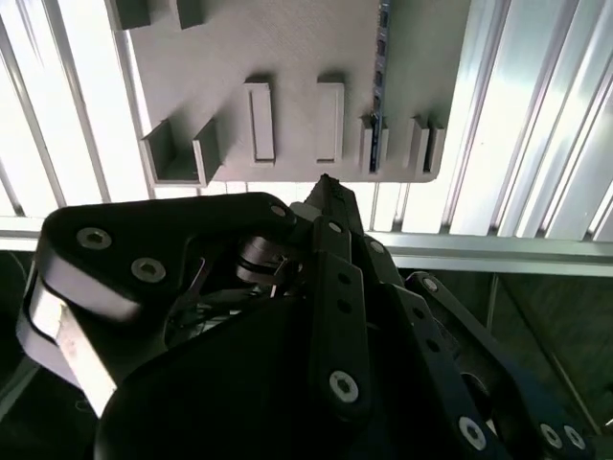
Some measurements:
dist point (567, 254) to point (407, 89) (centimeters) ... 20.7
point (223, 398) depth (centimeters) ... 6.1
point (279, 266) depth from viewpoint (centimeters) ... 11.2
measured depth of point (76, 186) (centimeters) ... 30.3
point (567, 254) depth (centimeters) ... 32.1
point (251, 360) observed depth (centimeters) ... 6.9
point (279, 266) ↔ point (223, 398) distance (centimeters) ... 5.4
